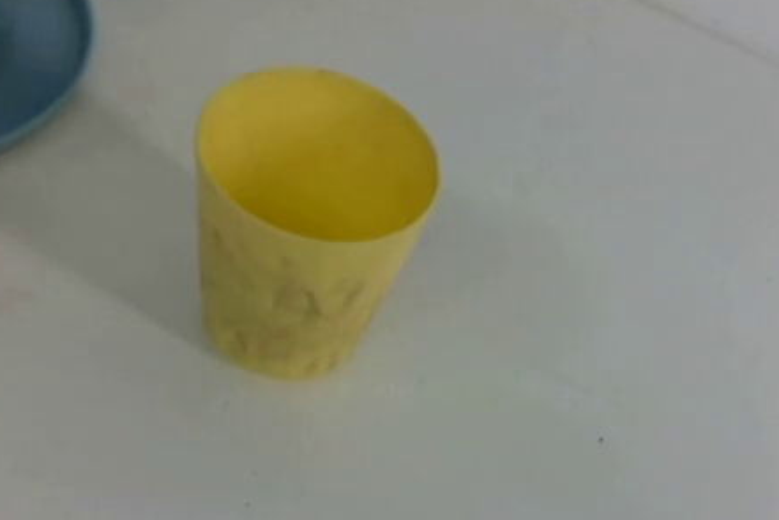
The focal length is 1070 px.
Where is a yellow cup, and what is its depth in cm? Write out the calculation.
Position in the image: (318, 170)
Edges: (314, 68), (324, 373)
Span in pixels = √((324 − 314)² + (373 − 68)²) = 305 px
Physical span ≈ 10.2 cm
Distance = focal length × physical span / span in pixels = 1070 × 10.2 / 305 = 35.8 cm
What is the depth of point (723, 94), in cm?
54.3
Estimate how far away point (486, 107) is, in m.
0.494
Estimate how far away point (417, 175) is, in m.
0.349
